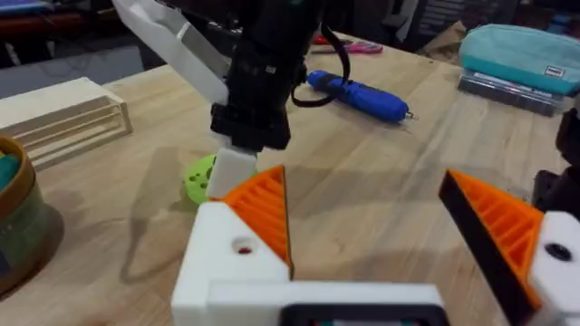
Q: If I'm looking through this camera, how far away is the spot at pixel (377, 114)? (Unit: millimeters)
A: 580
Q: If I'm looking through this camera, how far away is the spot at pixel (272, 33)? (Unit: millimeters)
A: 229
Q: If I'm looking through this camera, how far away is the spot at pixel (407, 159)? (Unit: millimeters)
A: 503
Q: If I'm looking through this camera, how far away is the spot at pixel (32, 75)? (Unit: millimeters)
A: 1247
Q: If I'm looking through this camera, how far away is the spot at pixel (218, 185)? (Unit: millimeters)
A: 295
